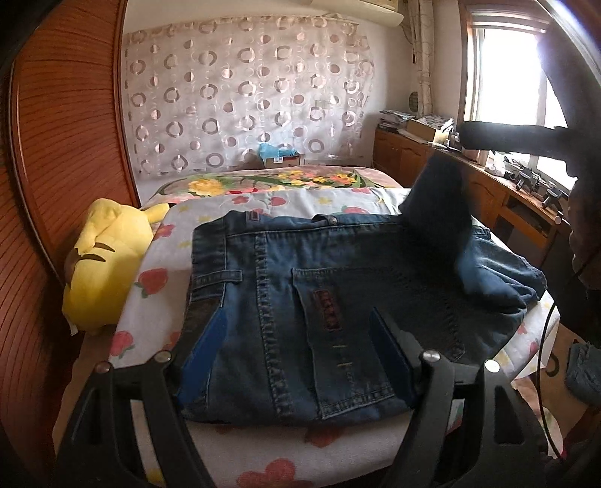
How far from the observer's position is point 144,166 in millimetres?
1679

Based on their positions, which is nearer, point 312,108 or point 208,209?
point 208,209

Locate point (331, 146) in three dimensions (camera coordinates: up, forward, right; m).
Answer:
(0.984, 2.040, 0.315)

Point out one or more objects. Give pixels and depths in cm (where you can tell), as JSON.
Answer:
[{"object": "flowered bed sheet", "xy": [158, 240], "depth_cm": 33.0}, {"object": "small box", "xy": [282, 160], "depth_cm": 184.0}, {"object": "low wooden cabinet", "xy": [488, 195], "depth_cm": 104.3}, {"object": "yellow plush toy", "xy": [101, 263], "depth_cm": 36.6}, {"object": "wooden slatted wardrobe", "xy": [64, 150]}]

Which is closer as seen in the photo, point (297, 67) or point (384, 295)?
point (384, 295)

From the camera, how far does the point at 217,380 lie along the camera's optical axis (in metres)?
0.145

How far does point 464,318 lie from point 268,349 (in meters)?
0.197

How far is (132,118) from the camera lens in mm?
1366

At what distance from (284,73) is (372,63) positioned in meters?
0.892

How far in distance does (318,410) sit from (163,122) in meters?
2.172

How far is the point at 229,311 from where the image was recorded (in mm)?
206

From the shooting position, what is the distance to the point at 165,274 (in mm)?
272

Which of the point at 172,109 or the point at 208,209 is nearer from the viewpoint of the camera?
the point at 208,209

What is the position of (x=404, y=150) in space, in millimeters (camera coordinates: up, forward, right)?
(872, 1751, 936)

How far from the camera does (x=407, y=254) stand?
278mm

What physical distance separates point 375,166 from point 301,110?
0.962m

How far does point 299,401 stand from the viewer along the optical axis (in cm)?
14.0

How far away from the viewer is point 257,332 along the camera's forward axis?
7.36 inches
